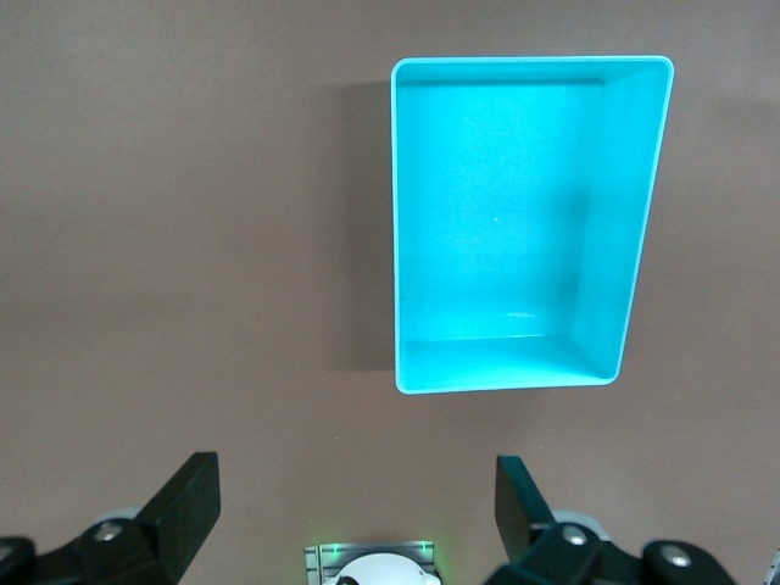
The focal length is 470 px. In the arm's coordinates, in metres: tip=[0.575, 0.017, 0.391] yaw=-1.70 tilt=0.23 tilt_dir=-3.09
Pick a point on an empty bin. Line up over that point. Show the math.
Empty bin: at (500, 219)
Spot straight below the gripper: (363, 229)
Error right in the image ≈ 0.156 m
Error up in the image ≈ 0.008 m
Image right, in the arm's axes = (cos(yaw), sin(yaw)) = (cos(-1.70), sin(-1.70)) = (-0.129, -0.992)
Image up, in the arm's axes = (-sin(yaw), cos(yaw)) = (0.992, -0.129)
Move = error right × image right + error up × image up = 0.156 × (-0.129, -0.992) + 0.008 × (0.992, -0.129) = (-0.012, -0.156) m
New position = tip + move = (0.575, 0.017) + (-0.012, -0.156) = (0.563, -0.139) m
Length of the move = √((-0.012)² + (-0.156)²) = 0.156 m
Lined up to begin with (within 0.02 m)? 0.156 ≥ 0.02, so no
